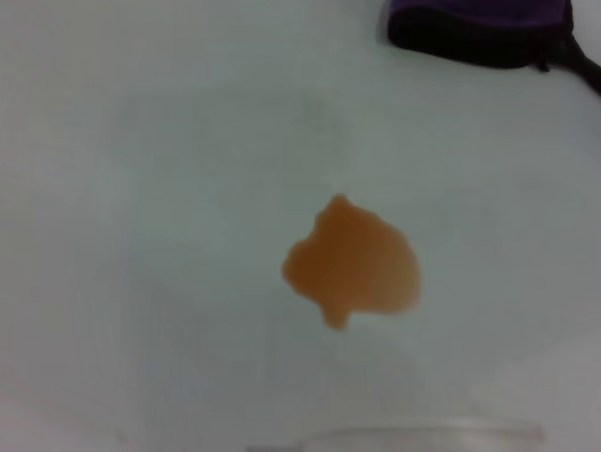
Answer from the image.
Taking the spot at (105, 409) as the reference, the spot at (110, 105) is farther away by 6.3 centimeters.
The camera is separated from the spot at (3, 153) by 27.0 centimeters.
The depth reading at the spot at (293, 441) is 23.8 centimeters.
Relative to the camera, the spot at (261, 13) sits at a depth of 34.1 centimeters.
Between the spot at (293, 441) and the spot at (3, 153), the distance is 15.6 centimeters.
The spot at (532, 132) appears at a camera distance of 33.7 centimeters.
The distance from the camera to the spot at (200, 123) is 29.8 centimeters.
